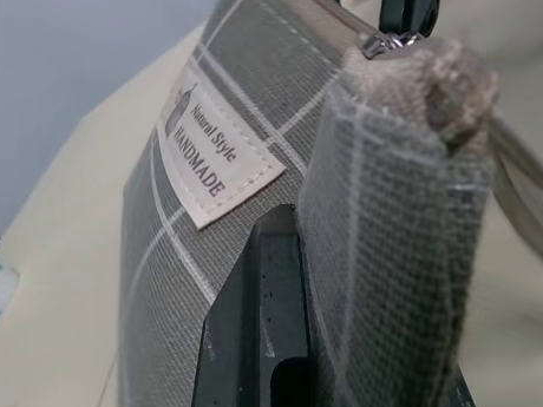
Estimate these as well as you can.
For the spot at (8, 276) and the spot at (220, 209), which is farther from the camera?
the spot at (8, 276)

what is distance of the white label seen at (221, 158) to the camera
13.5 cm

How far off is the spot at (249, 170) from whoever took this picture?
12.3 cm

